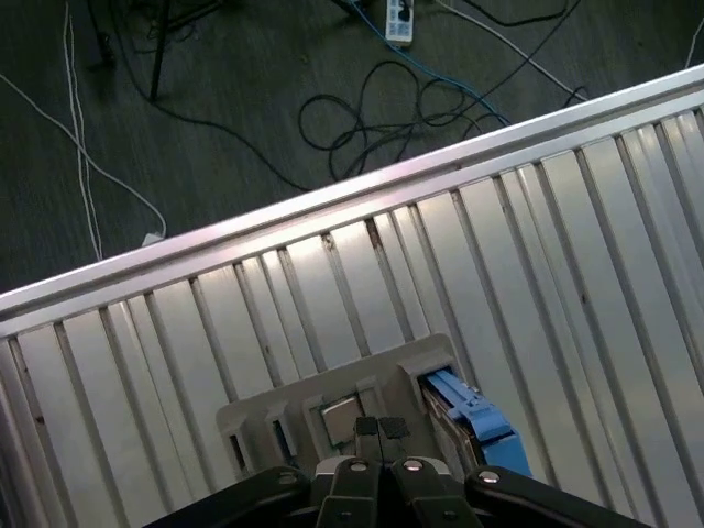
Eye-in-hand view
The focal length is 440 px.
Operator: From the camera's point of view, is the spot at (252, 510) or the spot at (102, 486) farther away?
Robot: the spot at (102, 486)
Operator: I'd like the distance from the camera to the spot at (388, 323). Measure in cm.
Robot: 37.9 cm
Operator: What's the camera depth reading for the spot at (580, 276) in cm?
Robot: 39.0 cm
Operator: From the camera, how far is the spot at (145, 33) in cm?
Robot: 121.2 cm
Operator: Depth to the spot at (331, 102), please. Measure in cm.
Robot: 122.8 cm
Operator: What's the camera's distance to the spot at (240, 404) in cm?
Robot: 36.5 cm
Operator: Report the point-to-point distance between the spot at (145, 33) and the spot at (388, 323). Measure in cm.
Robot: 125.0 cm
